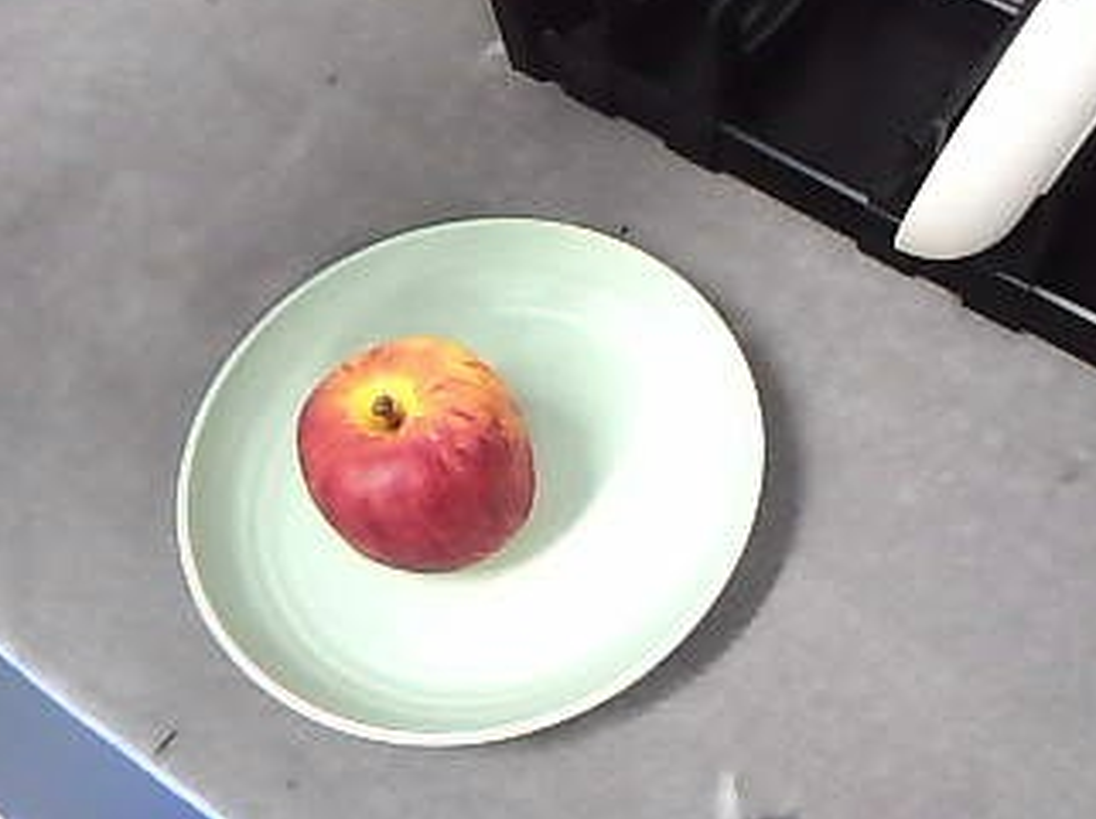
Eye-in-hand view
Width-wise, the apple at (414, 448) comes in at 70 mm.
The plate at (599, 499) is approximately 197 mm in width.
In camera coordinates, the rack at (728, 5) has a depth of 525 mm.
